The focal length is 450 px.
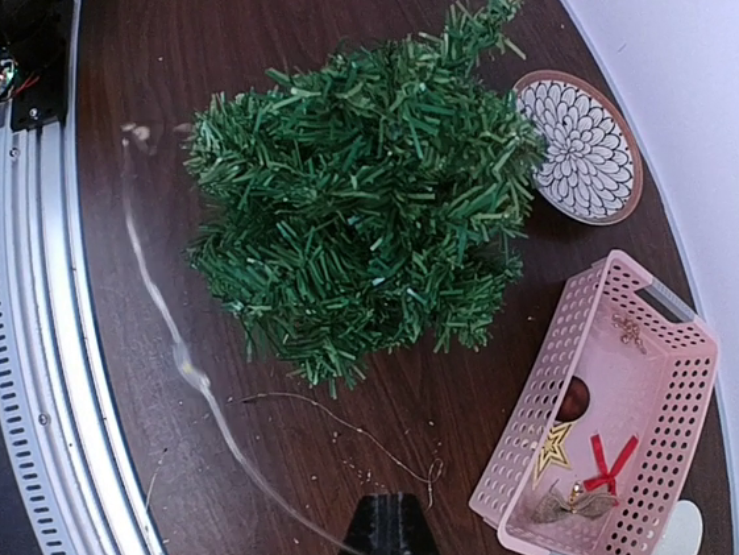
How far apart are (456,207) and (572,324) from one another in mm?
280

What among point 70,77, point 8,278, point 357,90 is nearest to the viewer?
point 357,90

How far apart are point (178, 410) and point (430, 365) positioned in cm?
23.4

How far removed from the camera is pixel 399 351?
411 millimetres

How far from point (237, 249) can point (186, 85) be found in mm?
311

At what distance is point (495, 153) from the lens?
6.38 inches

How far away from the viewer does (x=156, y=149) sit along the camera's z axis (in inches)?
15.65

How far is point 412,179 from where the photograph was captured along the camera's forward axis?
0.175 m

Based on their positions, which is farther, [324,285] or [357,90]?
[324,285]

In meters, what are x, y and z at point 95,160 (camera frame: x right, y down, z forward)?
(-0.275, -0.117, 0.381)

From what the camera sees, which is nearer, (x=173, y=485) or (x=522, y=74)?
(x=173, y=485)

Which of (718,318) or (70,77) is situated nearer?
(70,77)

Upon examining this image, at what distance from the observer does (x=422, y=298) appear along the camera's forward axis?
0.185 m

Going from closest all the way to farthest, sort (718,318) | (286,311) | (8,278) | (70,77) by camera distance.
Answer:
(286,311), (8,278), (70,77), (718,318)

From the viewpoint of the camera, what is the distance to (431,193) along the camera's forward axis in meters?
0.181

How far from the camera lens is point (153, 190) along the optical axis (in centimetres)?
38.9

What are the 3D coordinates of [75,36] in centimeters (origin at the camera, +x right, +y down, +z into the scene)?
(-35.2, -28.6, 40.0)

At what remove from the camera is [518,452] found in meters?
0.362

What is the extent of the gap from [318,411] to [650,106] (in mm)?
612

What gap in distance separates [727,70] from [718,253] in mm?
252

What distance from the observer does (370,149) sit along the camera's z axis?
0.164m

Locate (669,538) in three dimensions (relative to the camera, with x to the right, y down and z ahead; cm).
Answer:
(35.7, 31.3, 38.6)

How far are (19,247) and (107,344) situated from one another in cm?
14.0
